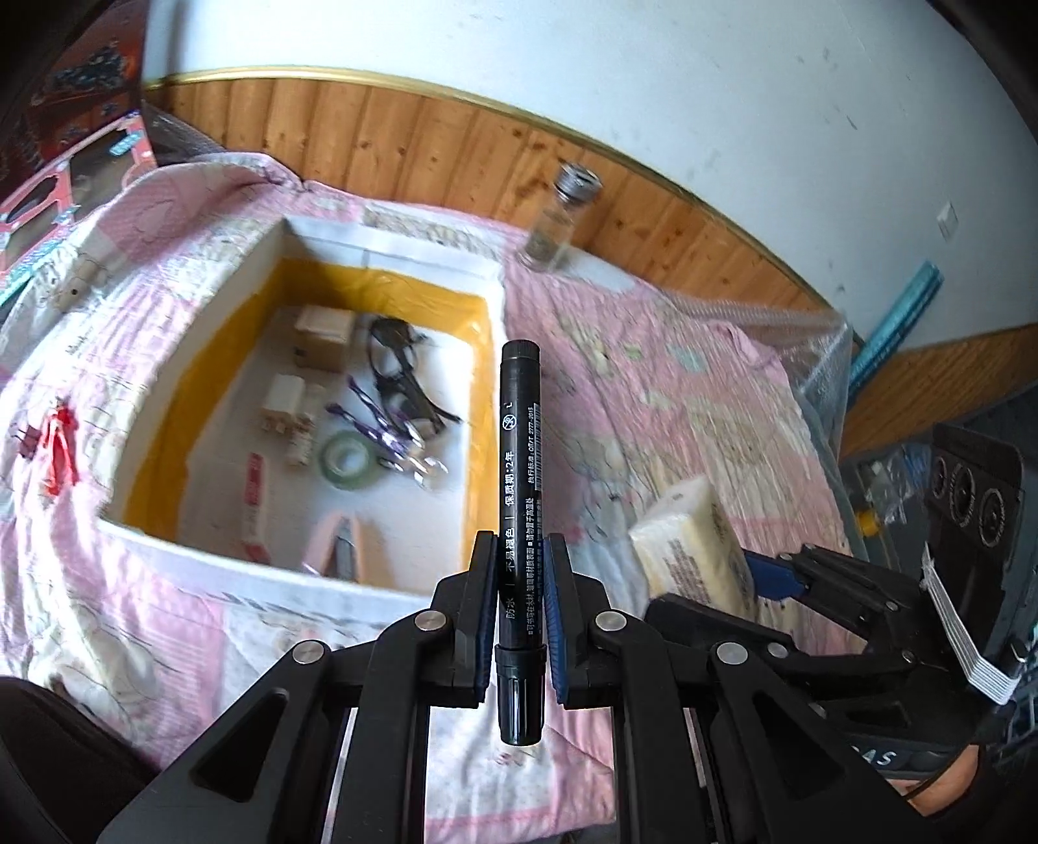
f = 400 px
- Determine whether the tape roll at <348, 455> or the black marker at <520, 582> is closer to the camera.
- the black marker
